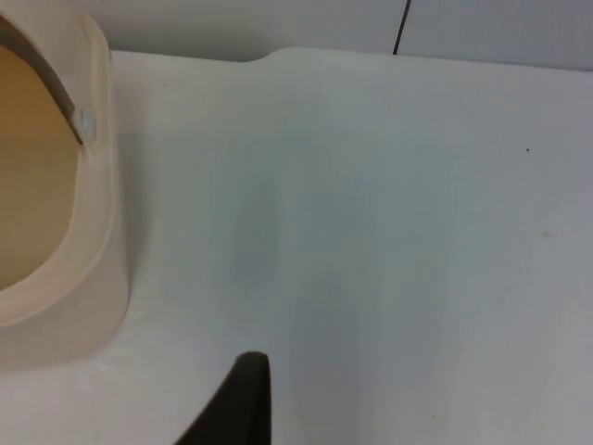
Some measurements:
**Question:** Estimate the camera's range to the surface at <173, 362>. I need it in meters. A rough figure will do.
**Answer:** Approximately 0.44 m.

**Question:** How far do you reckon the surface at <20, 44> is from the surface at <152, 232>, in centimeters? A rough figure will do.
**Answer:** Approximately 22 cm.

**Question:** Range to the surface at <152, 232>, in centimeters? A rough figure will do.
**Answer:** Approximately 49 cm.

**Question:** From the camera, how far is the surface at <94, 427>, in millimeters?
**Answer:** Approximately 411 mm.

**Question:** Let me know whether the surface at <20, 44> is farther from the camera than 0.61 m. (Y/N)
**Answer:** N.

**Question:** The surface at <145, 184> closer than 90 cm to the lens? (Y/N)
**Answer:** Y.

